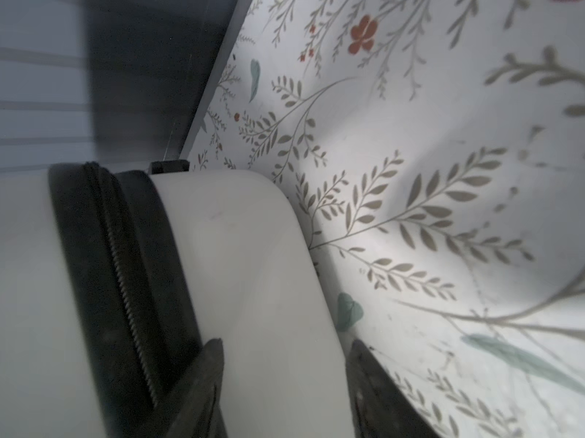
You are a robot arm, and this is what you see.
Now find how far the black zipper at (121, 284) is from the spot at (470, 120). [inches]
approximately 5.2 inches

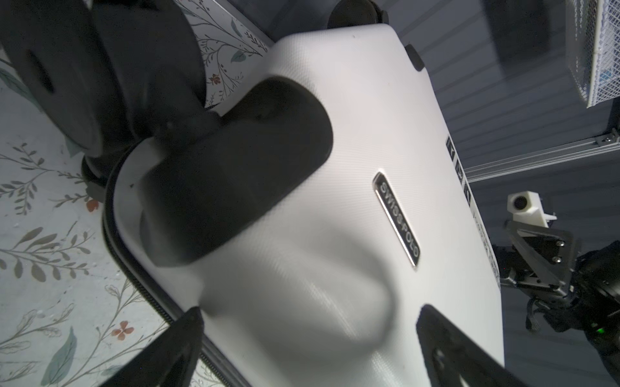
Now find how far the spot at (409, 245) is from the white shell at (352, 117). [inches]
approximately 2.9 inches

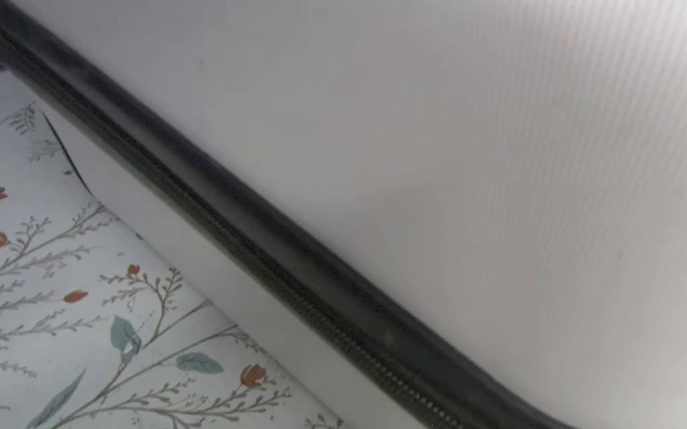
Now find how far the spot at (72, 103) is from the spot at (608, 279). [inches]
approximately 7.6 inches

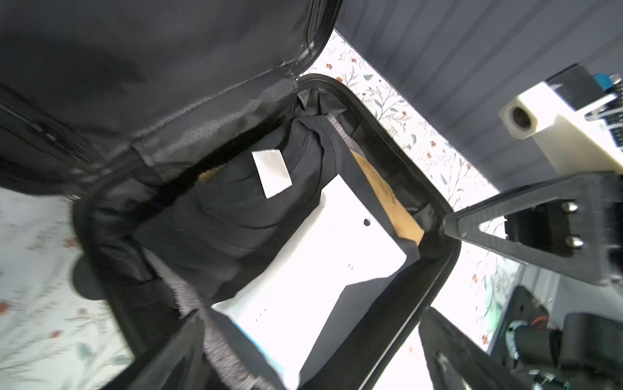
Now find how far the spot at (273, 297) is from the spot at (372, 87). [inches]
approximately 19.5 inches

